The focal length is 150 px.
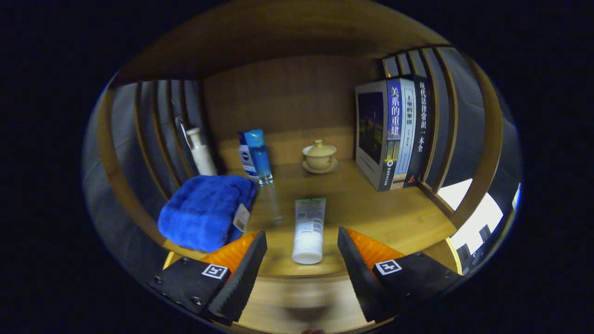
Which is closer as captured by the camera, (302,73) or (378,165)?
(378,165)

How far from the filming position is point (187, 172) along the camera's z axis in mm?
299

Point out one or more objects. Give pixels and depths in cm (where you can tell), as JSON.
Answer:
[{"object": "countertop", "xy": [399, 218], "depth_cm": 21.3}, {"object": "books", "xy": [392, 132], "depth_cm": 22.3}, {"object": "slats", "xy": [468, 204]}, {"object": "tube", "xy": [309, 229], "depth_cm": 18.6}]

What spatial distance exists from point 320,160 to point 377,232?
229 mm

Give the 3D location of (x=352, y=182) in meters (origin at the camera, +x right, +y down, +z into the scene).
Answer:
(0.121, 0.024, 0.342)

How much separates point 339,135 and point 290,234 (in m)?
0.34

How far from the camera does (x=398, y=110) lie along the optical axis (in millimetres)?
200

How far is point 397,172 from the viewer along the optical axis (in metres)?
0.27

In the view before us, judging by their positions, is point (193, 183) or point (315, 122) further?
point (315, 122)

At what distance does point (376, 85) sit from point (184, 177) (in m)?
0.47

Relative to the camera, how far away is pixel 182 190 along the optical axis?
9.32 inches

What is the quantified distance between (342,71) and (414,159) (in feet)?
1.07

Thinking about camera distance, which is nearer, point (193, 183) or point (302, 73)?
point (193, 183)

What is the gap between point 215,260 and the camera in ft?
0.25

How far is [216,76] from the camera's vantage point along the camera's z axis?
31.7 cm

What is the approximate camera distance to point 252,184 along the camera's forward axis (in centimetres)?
30.1

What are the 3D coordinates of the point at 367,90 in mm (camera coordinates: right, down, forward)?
(143, -204, 257)

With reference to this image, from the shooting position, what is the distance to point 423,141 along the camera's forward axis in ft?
0.73
